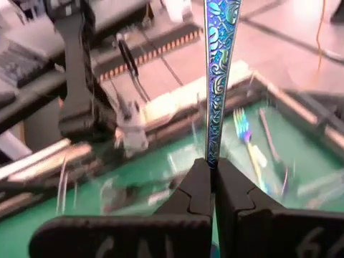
camera depth of the blue-iridescent fork at 218,58 (cm): 7.8
camera depth of the spot at 22,194 (cm): 50.7
camera depth of the spot at 331,34 (cm): 213.7
